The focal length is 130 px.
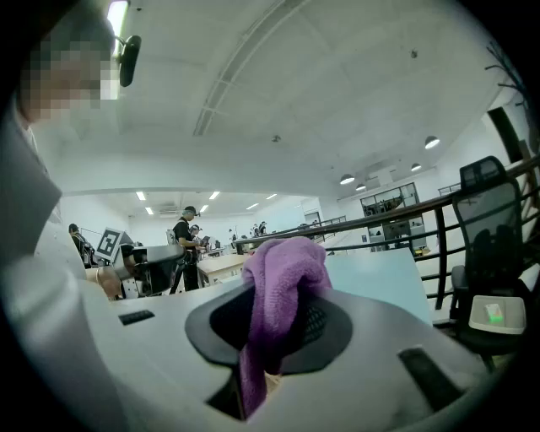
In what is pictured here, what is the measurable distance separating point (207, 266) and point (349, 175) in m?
4.530

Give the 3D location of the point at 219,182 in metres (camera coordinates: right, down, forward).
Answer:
(-1.108, -0.662, 2.635)

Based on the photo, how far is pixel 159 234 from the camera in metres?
5.167

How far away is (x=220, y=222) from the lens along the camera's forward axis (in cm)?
625.8

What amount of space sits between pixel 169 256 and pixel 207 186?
2593mm

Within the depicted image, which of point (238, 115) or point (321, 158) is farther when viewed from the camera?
point (321, 158)

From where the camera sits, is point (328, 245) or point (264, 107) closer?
point (264, 107)

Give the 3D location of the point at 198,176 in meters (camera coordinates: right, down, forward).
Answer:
(-1.483, -0.748, 2.377)

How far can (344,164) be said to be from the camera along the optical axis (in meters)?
4.593

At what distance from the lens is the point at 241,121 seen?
8.480 ft

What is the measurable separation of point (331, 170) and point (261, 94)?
3997 millimetres

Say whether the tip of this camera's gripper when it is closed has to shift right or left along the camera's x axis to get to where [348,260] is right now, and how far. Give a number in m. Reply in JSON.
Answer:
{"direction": "right", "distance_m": 0.596}

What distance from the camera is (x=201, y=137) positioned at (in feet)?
8.223

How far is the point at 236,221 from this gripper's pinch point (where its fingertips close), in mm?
6499

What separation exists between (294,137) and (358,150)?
2.556 metres

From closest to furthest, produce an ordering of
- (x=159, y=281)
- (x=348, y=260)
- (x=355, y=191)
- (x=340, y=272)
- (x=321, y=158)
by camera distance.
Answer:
(x=159, y=281), (x=340, y=272), (x=348, y=260), (x=321, y=158), (x=355, y=191)

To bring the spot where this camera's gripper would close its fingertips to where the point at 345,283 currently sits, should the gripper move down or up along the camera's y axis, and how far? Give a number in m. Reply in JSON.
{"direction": "down", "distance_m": 0.301}

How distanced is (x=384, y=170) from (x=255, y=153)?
5.563m

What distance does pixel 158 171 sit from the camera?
1.911 meters

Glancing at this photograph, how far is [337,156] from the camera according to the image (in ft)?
13.514

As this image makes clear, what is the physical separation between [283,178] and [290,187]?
1.207 ft

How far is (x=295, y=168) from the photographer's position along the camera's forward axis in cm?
415.6

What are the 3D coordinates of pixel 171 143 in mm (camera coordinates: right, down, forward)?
(-2121, -1503, 2121)

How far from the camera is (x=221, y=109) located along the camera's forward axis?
7.028 ft

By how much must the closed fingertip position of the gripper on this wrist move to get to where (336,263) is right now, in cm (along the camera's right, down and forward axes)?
(49.8, 32.7, 74.6)

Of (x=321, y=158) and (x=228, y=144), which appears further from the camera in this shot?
(x=321, y=158)

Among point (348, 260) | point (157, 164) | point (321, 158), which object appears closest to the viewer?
point (348, 260)
